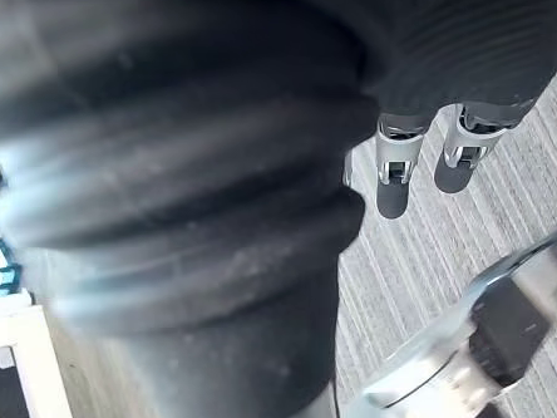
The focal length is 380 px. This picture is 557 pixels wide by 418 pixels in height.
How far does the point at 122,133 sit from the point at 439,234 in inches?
25.68

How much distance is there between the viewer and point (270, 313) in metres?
0.06

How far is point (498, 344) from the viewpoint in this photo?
0.31 metres

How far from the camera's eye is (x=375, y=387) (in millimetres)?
282

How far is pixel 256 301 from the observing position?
60 mm

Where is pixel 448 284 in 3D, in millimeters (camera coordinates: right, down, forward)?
(289, 128, 628)

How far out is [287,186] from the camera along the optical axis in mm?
62

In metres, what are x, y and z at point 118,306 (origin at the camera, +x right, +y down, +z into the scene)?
(-0.025, 0.015, 0.058)

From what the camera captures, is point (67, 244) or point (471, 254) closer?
point (67, 244)

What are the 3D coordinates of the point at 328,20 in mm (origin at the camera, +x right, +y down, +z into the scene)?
(8, -31, 66)

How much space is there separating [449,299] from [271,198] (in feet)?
2.15

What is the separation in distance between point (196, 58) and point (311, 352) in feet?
0.17

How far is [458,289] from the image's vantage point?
0.62 m

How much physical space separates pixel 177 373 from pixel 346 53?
63mm

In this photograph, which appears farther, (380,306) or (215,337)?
(380,306)

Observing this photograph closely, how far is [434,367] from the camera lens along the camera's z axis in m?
0.28

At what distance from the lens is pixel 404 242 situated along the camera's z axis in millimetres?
668

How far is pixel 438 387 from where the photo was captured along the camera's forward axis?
0.28m

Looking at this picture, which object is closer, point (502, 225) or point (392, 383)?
point (392, 383)

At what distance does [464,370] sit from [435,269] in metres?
0.38

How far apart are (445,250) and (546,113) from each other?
243 millimetres

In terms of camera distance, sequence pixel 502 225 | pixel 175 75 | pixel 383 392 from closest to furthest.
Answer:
pixel 175 75
pixel 383 392
pixel 502 225

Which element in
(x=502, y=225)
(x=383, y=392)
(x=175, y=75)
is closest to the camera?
(x=175, y=75)
